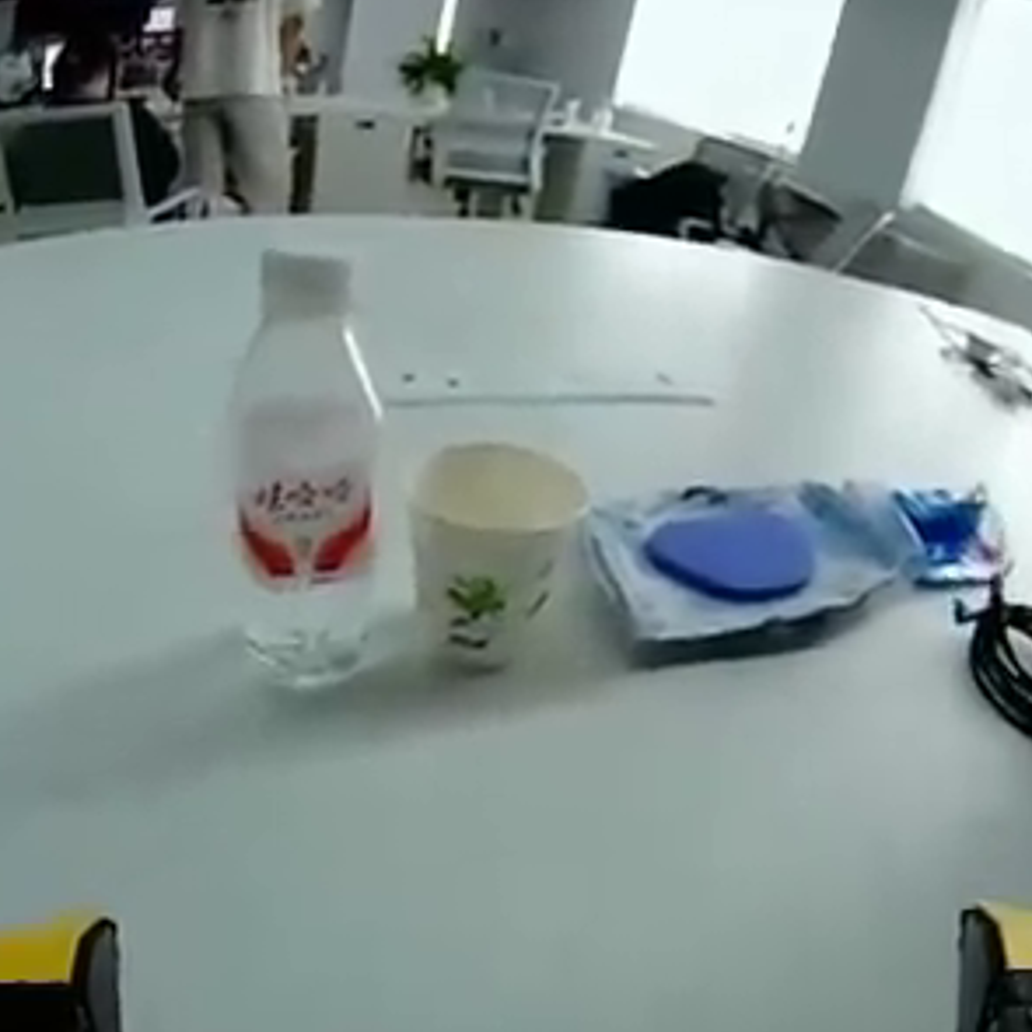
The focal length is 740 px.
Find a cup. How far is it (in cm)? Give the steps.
Location: (495, 502)
Edges: (500, 446), (500, 666)
Span in the image = 666 - 446 = 220 px
True span ~ 9.7 cm
Distance = focal length * true span / span in the image = 740 * 9.7 / 220 = 32.6 cm
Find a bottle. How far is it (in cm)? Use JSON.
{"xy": [309, 414], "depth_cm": 21.9}
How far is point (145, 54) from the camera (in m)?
2.181
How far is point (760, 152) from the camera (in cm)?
235.6
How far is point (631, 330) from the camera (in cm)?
70.4
